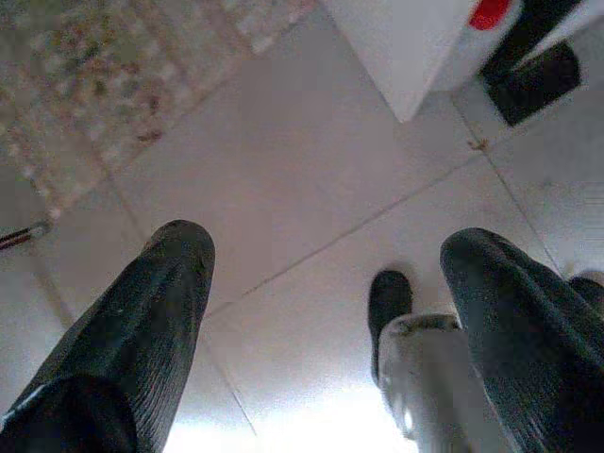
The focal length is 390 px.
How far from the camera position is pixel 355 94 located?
2.133 feet

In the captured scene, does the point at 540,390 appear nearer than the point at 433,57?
Yes

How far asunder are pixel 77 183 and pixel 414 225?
0.650m

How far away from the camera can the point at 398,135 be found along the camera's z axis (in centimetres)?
63.7

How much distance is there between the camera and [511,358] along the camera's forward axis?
72 millimetres

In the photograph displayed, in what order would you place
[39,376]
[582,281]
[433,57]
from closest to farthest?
[39,376] < [433,57] < [582,281]

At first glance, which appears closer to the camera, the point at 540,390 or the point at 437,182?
the point at 540,390

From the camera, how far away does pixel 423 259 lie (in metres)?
0.633

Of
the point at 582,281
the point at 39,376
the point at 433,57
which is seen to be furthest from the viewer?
the point at 582,281

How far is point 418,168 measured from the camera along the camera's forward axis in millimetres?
633

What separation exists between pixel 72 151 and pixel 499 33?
763 millimetres

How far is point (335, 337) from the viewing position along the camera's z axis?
2.166 ft

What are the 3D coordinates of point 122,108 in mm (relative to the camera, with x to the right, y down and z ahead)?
(-355, -227, 741)

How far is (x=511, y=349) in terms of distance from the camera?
0.236ft

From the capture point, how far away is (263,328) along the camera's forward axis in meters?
0.683

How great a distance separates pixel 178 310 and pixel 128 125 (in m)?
0.764

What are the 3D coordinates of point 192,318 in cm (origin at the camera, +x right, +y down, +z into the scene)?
(-2.5, 2.1, 8.6)

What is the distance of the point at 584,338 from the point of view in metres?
0.060

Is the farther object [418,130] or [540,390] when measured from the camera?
[418,130]

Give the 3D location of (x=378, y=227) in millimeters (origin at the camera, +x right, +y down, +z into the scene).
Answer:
(122, 4, 645)

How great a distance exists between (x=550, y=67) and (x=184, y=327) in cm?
67.6

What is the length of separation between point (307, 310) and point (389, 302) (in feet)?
0.467

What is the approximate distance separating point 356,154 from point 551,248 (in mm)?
343
